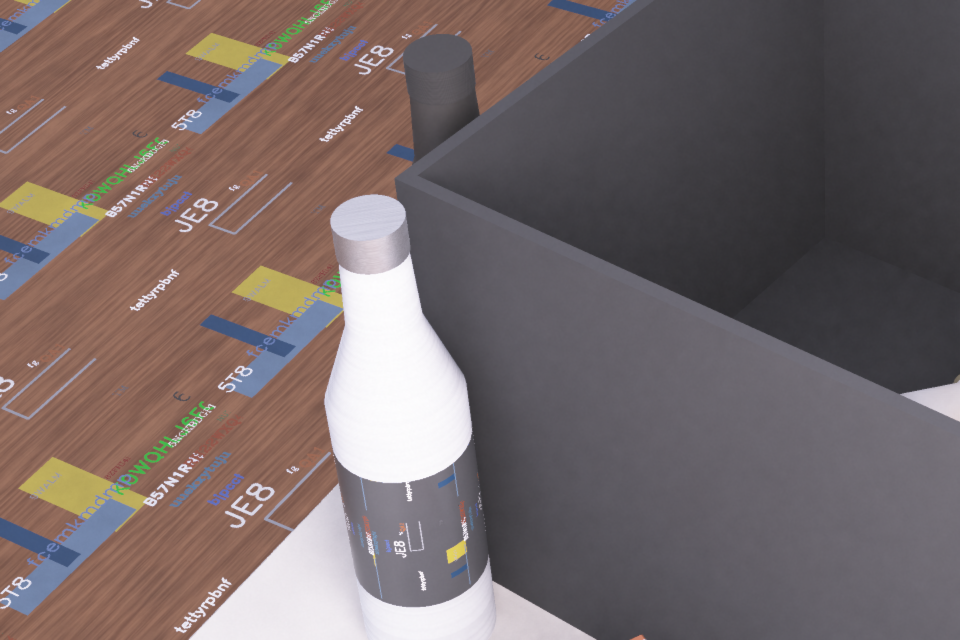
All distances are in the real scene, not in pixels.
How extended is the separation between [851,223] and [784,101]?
0.322 feet

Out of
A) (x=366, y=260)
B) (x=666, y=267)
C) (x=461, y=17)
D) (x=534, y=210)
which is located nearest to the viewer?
(x=366, y=260)

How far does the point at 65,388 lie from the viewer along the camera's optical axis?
2434mm

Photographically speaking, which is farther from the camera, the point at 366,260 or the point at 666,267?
the point at 666,267

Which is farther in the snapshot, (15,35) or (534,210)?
(15,35)

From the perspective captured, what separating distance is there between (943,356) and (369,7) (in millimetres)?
1803

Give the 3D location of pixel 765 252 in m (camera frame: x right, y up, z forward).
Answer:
(0.146, 0.035, 1.246)

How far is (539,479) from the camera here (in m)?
1.048

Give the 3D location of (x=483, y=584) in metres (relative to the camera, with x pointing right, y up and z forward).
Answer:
(0.002, -0.117, 1.075)

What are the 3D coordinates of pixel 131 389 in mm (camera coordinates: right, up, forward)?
(-347, -69, 2423)

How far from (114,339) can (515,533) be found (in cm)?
145.6

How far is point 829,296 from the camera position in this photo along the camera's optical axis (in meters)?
1.251

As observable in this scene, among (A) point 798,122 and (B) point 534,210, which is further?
(A) point 798,122

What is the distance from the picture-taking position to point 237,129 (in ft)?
9.044

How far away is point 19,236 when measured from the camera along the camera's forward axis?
263.9cm

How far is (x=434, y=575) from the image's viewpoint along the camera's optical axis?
1048 millimetres

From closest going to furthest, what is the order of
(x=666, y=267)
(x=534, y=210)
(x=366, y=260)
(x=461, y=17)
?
(x=366, y=260)
(x=534, y=210)
(x=666, y=267)
(x=461, y=17)

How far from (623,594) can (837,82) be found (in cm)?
31.4

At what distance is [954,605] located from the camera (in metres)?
0.901

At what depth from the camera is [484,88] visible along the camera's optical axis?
109.16 inches

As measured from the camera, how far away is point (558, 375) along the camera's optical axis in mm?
995

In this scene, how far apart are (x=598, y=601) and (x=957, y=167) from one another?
0.298 metres

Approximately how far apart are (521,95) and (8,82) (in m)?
1.939
